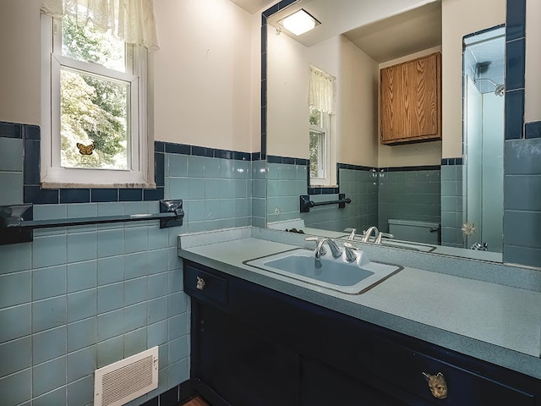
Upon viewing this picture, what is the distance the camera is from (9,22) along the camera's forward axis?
112 centimetres

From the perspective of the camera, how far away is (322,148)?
6.11 feet

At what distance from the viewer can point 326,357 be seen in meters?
1.00

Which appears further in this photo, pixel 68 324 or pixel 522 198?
pixel 68 324

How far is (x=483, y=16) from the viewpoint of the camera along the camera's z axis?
117cm

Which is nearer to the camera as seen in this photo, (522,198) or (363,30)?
(522,198)

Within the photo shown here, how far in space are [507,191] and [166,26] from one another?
69.0 inches

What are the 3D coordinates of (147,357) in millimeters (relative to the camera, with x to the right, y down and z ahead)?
(-636, 797, 1516)

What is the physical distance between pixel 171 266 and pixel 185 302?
0.24 meters

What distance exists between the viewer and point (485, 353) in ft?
2.23

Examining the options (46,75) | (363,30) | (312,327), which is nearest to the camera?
(312,327)

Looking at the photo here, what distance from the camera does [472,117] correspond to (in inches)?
48.5

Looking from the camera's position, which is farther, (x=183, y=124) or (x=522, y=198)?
(x=183, y=124)

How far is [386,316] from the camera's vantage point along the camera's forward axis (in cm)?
83

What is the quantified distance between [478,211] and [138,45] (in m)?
1.79

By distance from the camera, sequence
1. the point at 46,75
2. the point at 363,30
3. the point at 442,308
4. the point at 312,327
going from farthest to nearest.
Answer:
the point at 363,30 > the point at 46,75 > the point at 312,327 > the point at 442,308

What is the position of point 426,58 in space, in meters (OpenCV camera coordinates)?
(0.74, -0.69, 1.40)

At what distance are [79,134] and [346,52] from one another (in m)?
1.49

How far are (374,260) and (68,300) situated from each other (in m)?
1.41

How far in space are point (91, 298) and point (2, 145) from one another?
2.38ft

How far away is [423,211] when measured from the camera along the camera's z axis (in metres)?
1.42

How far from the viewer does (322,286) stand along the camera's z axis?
105cm

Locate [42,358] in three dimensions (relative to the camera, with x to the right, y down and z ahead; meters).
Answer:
(-0.95, 0.65, 1.23)
